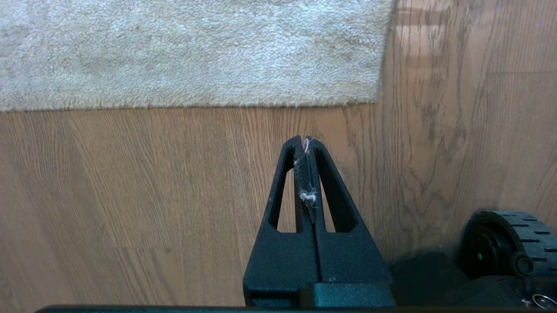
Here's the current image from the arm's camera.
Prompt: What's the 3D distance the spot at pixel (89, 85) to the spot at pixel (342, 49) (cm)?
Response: 37.2

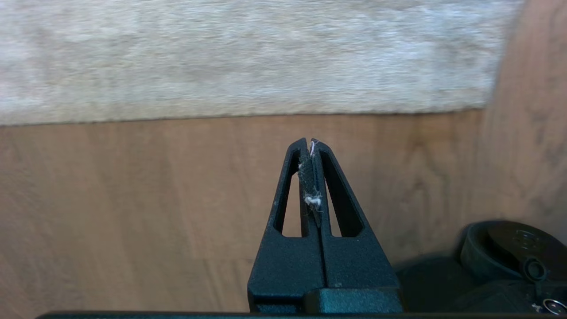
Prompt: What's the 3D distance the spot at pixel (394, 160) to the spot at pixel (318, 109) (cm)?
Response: 15.1

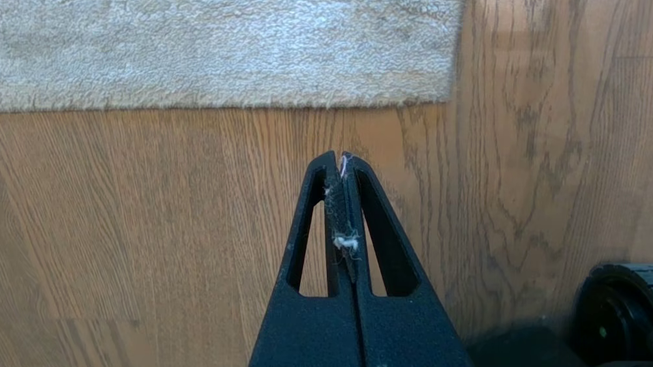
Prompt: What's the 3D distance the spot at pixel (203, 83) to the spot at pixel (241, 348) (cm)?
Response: 35.0

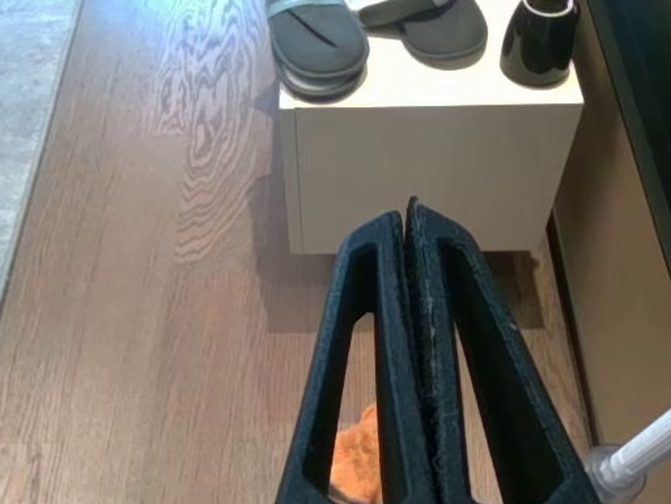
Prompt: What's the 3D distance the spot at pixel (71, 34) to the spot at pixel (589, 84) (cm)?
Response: 110.2

